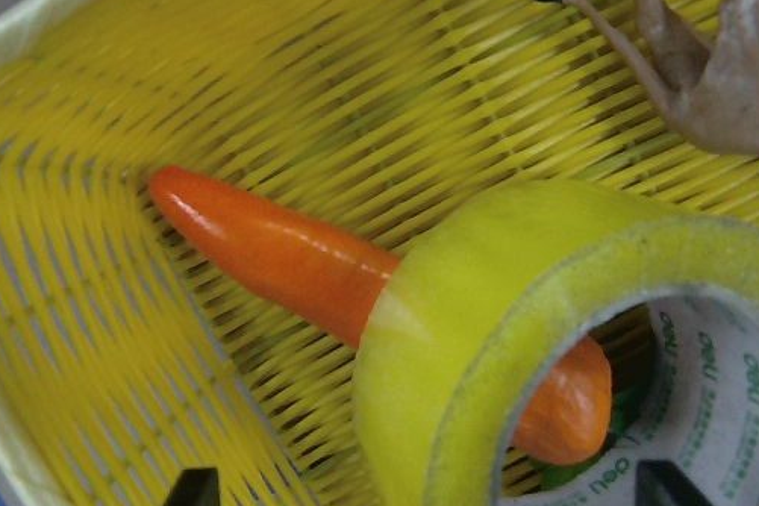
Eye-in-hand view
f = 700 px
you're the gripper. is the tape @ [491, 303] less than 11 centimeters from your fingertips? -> yes
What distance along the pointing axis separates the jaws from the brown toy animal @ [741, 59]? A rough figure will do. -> about 2 centimeters
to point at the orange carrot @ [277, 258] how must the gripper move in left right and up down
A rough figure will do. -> left: 4 centimeters, up: 5 centimeters
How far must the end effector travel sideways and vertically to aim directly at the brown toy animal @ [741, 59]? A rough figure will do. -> right: 8 centimeters, up: 10 centimeters
